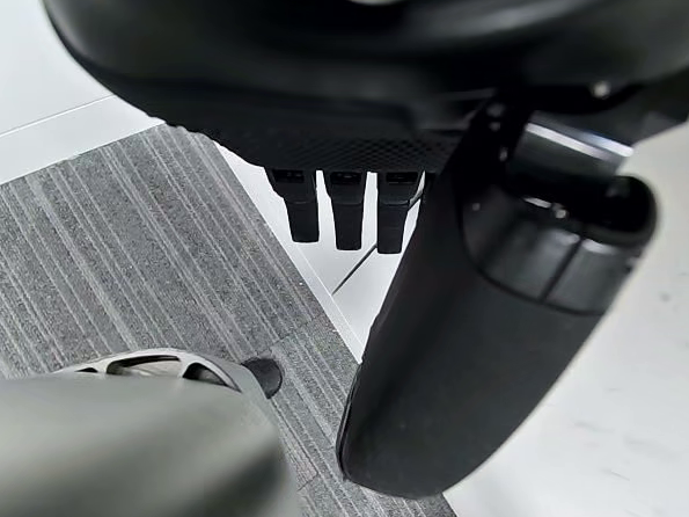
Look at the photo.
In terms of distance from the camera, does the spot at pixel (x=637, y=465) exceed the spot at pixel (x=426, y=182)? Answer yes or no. Yes.
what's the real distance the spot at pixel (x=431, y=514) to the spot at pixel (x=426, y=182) 0.649 metres.
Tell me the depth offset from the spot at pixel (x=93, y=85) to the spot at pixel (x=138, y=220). 0.077 metres.
